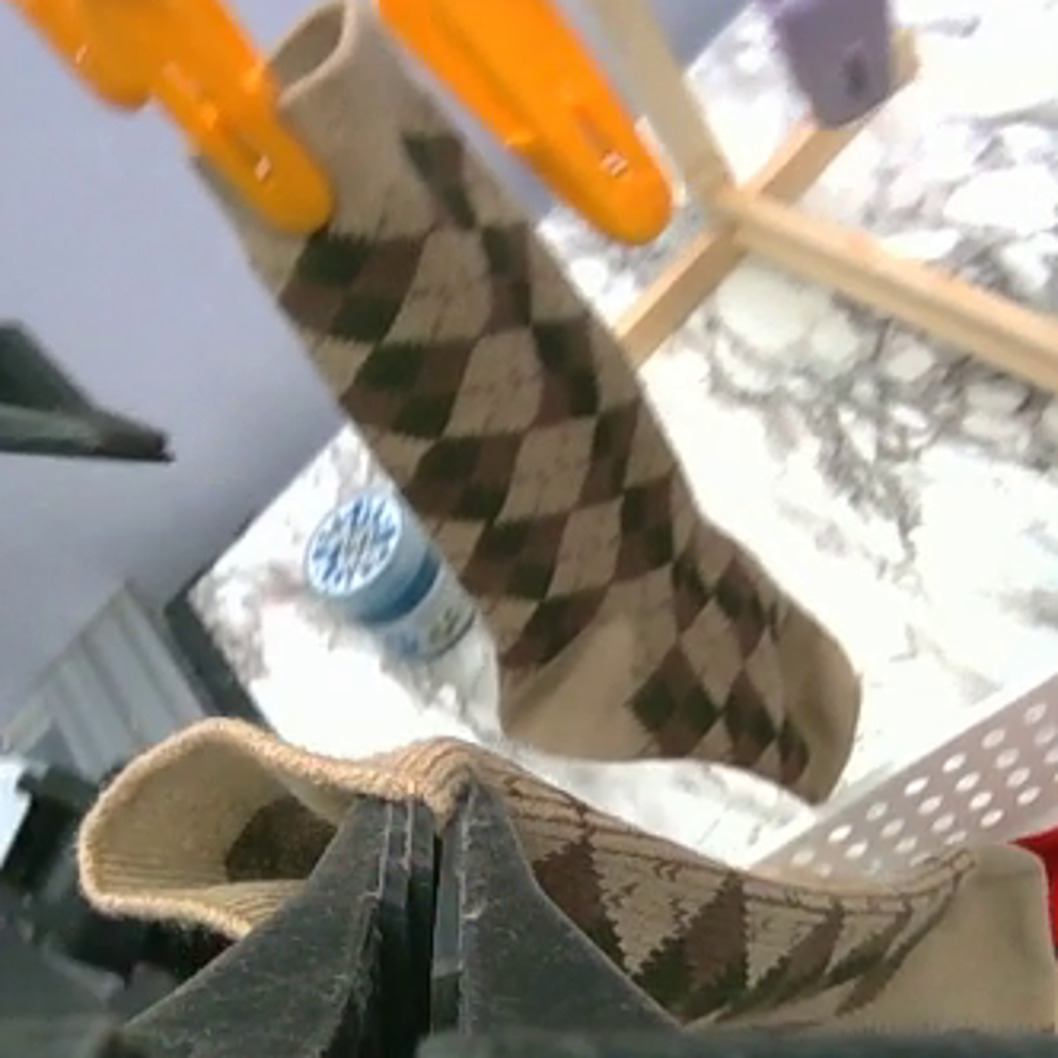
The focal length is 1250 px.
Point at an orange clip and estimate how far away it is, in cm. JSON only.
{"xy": [463, 1], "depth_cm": 17.6}
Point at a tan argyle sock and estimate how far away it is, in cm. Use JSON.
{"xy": [648, 638], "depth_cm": 34.4}
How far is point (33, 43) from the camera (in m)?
0.639
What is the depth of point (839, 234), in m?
0.610
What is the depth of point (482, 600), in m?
0.306
